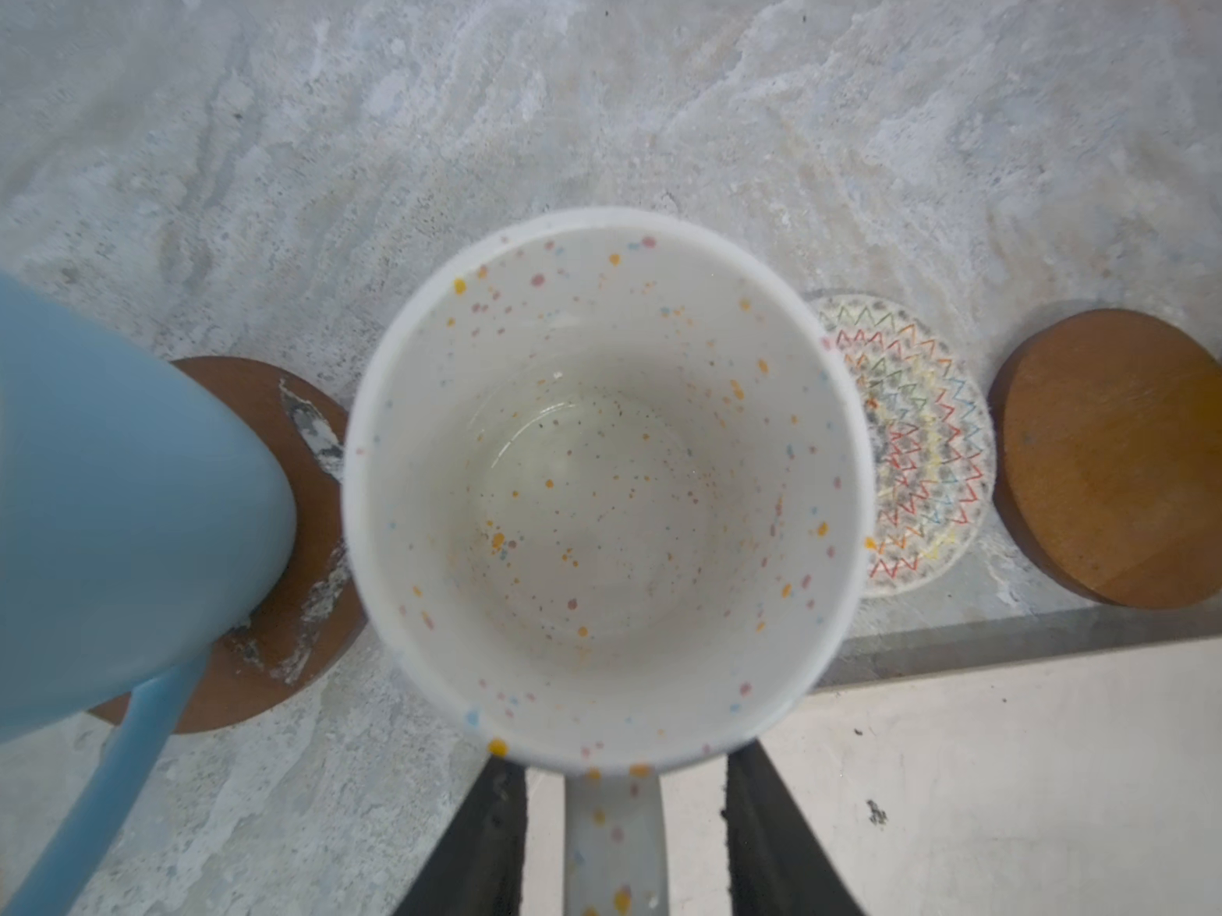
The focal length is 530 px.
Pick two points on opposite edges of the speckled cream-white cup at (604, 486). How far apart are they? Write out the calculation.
Real span ≈ 9.0 cm
Opposite edges: (452, 259), (767, 728)
Span in the image = √((767 − 452)² + (728 − 259)²) = 565 px
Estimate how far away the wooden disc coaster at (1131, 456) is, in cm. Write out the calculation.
Real span ≈ 10.7 cm
Opposite edges: (1121, 310), (1136, 607)
Span in the image = √((1136 − 1121)² + (607 − 310)²) = 297 px
Distance from the camera = focal length × real span ÷ span in the image = 530 × 10.7 ÷ 297 = 19.1 cm
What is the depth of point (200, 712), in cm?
15.7
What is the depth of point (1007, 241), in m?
0.222
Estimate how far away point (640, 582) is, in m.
0.173
